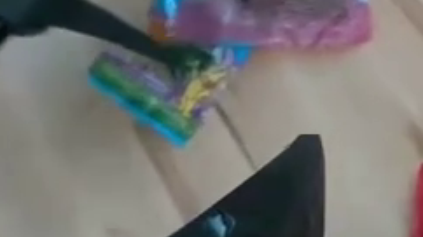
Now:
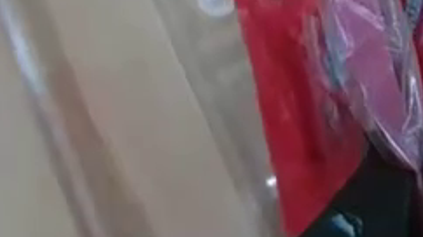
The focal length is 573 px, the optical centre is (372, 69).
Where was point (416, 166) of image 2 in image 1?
on the gripper
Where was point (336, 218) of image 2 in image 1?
on the gripper
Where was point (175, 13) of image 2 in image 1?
out of view
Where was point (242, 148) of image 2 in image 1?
out of view
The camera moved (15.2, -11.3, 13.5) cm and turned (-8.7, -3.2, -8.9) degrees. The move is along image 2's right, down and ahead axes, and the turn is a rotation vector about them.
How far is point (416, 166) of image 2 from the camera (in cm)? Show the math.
Same point in image 1: it moves with the camera, so can't triangulate
Depth by eye ≈ 9.0 cm
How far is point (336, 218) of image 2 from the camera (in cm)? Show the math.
Same point in image 1: it moves with the camera, so can't triangulate
Depth by eye ≈ 7.0 cm
